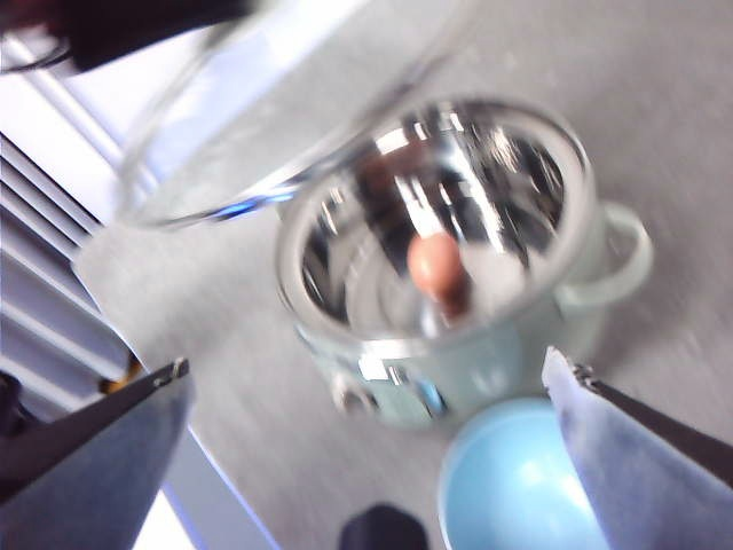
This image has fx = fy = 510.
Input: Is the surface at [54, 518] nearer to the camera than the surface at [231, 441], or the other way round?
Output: The surface at [54, 518].
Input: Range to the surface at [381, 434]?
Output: 42.8 centimeters.
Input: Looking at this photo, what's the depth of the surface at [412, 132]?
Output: 42.3 centimeters.
